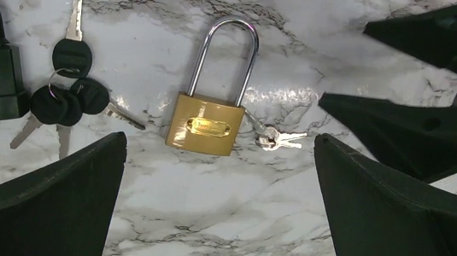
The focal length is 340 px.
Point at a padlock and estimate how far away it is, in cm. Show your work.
Position in the image: (206, 123)
Edges: (198, 152), (236, 17)
Size in the image = √((236 − 198)² + (152 − 17)²) = 140 px
True size ≈ 11.3 cm
Depth = focal length × true size ÷ size in the image = 340 × 11.3 ÷ 140 = 27.4 cm
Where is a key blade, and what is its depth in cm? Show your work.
Position in the image: (32, 123)
Edges: (10, 146), (37, 119)
Size in the image = √((37 − 10)² + (146 − 119)²) = 38 px
True size ≈ 3.0 cm
Depth = focal length × true size ÷ size in the image = 340 × 3.0 ÷ 38 = 26.8 cm
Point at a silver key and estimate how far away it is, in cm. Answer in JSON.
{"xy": [74, 33], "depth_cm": 23.9}
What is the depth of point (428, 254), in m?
0.06
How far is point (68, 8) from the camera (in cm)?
23.4
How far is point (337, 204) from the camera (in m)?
0.12
